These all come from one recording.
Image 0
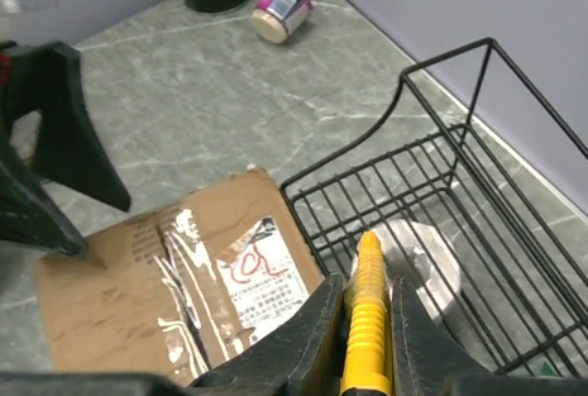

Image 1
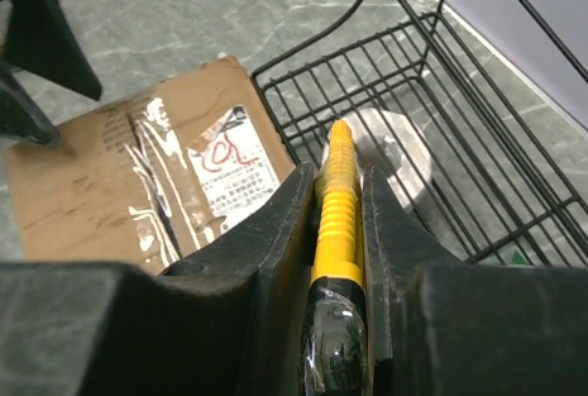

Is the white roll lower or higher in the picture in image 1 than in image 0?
Higher
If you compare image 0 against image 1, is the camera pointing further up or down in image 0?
Up
